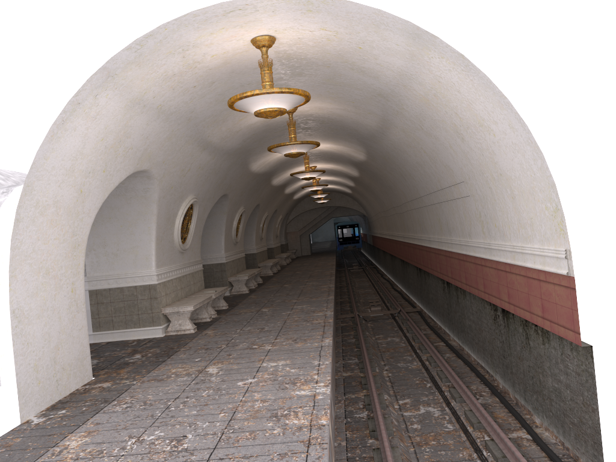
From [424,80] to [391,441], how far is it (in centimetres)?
443

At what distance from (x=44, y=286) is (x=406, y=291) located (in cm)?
1527

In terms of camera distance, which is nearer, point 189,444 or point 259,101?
point 189,444

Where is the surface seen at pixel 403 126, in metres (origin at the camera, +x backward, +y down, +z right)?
(-9.13, -1.79, 1.63)

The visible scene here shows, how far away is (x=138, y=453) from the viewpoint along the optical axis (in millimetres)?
4331

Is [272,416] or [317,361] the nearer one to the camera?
[272,416]

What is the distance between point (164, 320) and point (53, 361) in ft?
12.6

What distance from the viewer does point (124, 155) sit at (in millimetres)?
7278

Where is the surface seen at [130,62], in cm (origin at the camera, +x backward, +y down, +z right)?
(-567, -179, -188)

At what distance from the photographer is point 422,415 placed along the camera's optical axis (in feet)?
25.1

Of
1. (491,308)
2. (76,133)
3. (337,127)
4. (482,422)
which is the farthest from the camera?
(337,127)

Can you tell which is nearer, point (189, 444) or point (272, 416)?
point (189, 444)

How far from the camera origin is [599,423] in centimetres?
512

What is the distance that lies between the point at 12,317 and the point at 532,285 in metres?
5.71

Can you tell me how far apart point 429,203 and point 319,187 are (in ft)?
26.4

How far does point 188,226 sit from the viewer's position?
1170 centimetres

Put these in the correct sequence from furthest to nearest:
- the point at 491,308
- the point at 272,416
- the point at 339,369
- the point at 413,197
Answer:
the point at 413,197
the point at 339,369
the point at 491,308
the point at 272,416

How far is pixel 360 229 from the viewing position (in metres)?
46.8

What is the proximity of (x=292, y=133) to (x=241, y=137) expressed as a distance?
1.57m

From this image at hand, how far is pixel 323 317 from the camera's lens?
397 inches

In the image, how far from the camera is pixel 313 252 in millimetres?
39027

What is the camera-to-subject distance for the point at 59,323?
6339 mm

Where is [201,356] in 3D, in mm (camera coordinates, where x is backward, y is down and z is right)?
(-7741, 1820, -1549)
